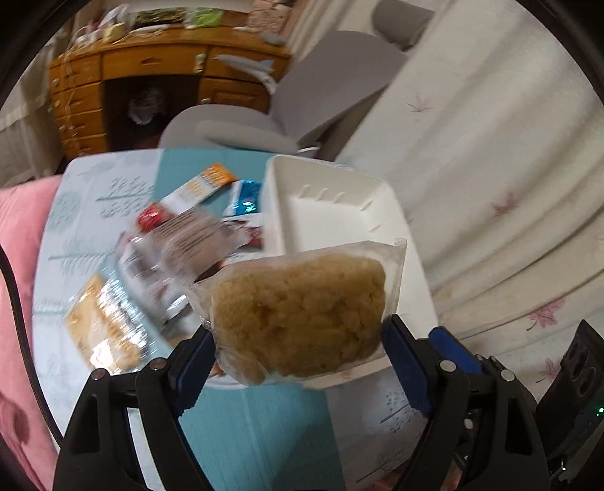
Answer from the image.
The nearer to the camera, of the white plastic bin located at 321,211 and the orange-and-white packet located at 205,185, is the orange-and-white packet.
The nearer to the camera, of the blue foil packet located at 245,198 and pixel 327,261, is pixel 327,261.
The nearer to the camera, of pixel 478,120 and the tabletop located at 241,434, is the tabletop located at 241,434.
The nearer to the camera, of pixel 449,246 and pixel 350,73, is pixel 449,246.
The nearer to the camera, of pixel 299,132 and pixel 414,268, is pixel 414,268.
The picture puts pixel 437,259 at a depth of 375 millimetres.
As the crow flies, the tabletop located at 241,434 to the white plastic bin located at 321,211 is 392 millimetres.
